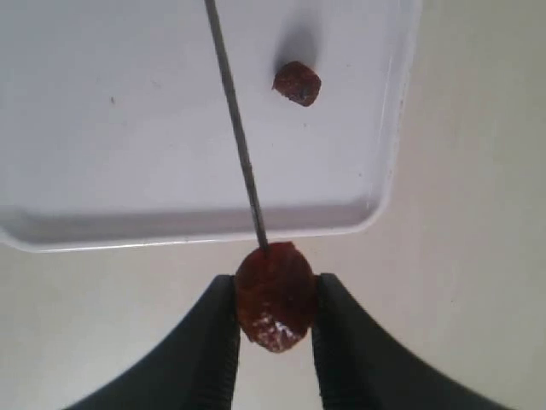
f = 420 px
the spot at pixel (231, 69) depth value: 26 centimetres
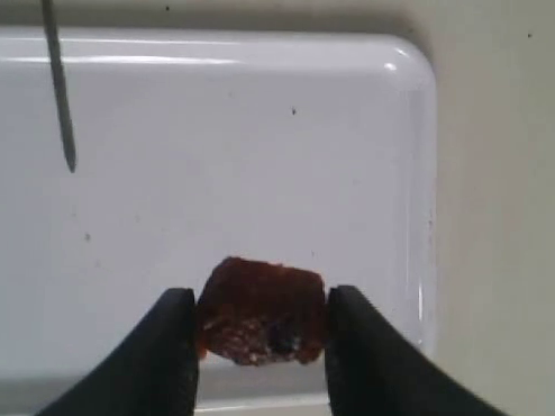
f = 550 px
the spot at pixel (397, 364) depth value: 9 centimetres
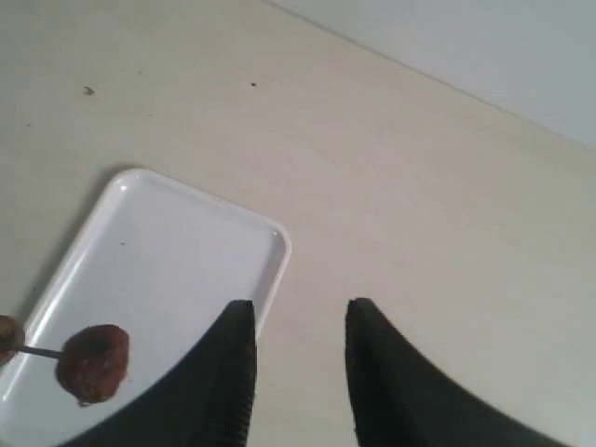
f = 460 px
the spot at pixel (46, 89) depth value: 48 centimetres
